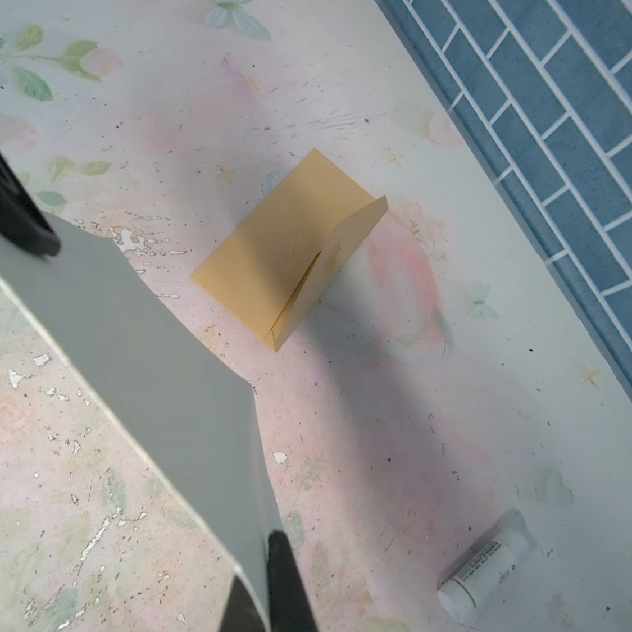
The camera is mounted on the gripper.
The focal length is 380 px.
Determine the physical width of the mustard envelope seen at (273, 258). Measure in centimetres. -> Roughly 11.2 centimetres.
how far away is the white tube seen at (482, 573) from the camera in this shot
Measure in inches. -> Roughly 12.9 inches.
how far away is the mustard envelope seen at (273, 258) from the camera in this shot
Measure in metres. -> The camera is 0.404 metres from the mustard envelope seen at (273, 258).
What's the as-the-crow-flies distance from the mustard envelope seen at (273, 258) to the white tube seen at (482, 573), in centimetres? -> They're about 33.0 centimetres apart.
